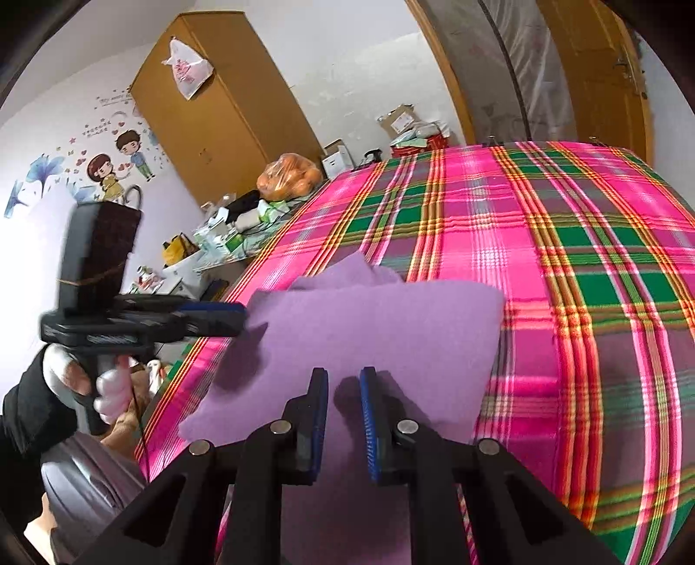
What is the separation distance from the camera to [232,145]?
1.185 m

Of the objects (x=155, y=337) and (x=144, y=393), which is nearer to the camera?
(x=155, y=337)

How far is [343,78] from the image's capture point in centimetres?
117.1

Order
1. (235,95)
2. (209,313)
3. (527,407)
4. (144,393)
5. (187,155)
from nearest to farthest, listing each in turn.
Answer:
(527,407), (209,313), (144,393), (235,95), (187,155)

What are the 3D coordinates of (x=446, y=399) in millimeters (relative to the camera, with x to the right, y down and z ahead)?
(46, 43, 111)

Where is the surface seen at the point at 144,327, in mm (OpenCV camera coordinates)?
(-121, 13, 127)

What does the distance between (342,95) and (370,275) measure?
64.65 inches

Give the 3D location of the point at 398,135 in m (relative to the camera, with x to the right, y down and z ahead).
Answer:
(0.290, -0.943, 1.240)

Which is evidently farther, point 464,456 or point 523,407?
point 523,407

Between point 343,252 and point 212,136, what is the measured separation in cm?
144.7

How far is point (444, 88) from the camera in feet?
3.353

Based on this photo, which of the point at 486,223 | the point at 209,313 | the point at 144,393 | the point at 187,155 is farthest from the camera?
the point at 187,155

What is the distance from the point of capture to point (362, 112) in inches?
52.10

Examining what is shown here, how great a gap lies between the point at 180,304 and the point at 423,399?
0.678 feet

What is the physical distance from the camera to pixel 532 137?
115.3 cm

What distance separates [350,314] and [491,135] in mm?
1844

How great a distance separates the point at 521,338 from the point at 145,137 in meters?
2.230

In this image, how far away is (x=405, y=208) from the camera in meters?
0.346

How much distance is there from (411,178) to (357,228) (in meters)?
0.165

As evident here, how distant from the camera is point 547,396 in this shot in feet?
0.384

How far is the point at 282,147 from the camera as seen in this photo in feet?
4.259

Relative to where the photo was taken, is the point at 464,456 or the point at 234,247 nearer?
the point at 464,456

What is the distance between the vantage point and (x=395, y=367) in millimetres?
133
